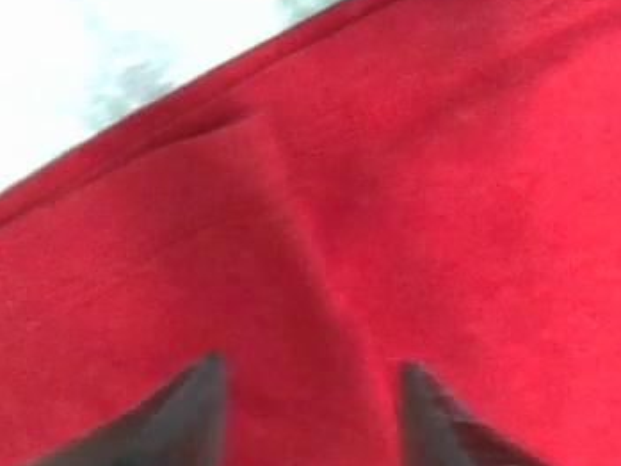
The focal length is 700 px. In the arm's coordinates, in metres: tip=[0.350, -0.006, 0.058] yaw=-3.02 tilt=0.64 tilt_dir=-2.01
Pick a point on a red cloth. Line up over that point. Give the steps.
Red cloth: at (598, 187)
Going straight down, the gripper lands at: (257, 305)
Gap right in the image ≈ 0.105 m
Gap up in the image ≈ 0.026 m
Image right, in the arm's axes = (cos(yaw), sin(yaw)) = (cos(-3.02), sin(-3.02)) = (-0.993, -0.121)
Image up, in the arm's axes = (-sin(yaw), cos(yaw)) = (0.121, -0.993)
Move = gap right × image right + gap up × image up = 0.105 × (-0.993, -0.121) + 0.026 × (0.121, -0.993) = (-0.101, -0.039) m
Goal = tip + move = (0.350, -0.006) + (-0.101, -0.039) = (0.249, -0.045) m
Length of the move = √((-0.101)² + (-0.039)²) = 0.108 m
Lined up already (within 0.02 m)? 0.108 ≥ 0.02, so no
